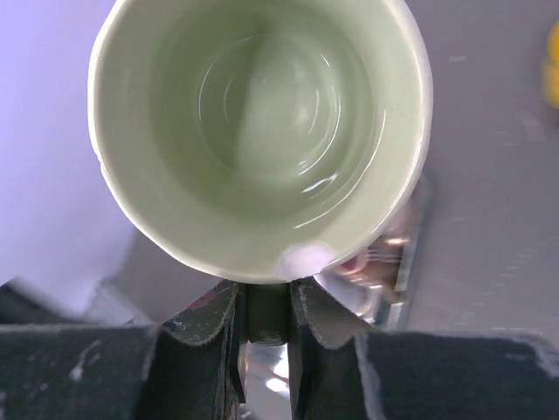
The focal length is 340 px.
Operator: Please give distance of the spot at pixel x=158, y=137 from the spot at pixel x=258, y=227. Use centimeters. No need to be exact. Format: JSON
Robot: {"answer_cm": 5}
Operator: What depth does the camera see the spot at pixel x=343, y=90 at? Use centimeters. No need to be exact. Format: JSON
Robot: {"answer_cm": 13}
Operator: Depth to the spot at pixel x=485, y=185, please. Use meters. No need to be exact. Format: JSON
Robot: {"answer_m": 0.41}
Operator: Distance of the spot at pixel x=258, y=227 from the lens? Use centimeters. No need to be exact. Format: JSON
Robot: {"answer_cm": 12}
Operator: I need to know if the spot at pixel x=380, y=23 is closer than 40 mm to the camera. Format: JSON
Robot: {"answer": false}
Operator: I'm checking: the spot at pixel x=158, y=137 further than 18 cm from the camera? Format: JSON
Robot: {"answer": false}
